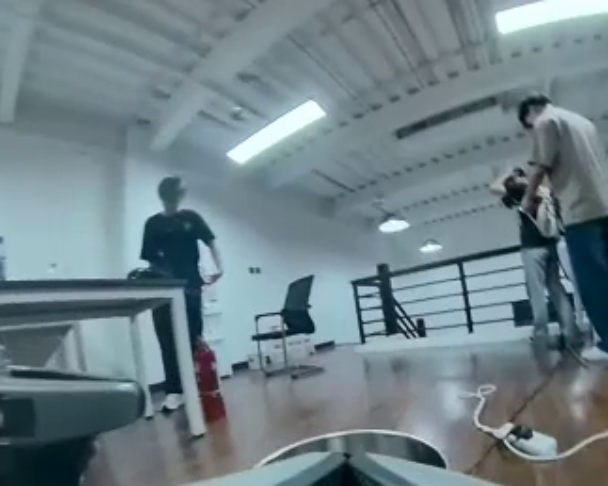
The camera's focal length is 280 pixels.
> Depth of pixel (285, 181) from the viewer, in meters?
It's about 4.42 m away.
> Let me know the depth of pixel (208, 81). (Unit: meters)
2.51 m or so.
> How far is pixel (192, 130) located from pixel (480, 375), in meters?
The distance is about 3.94 m.
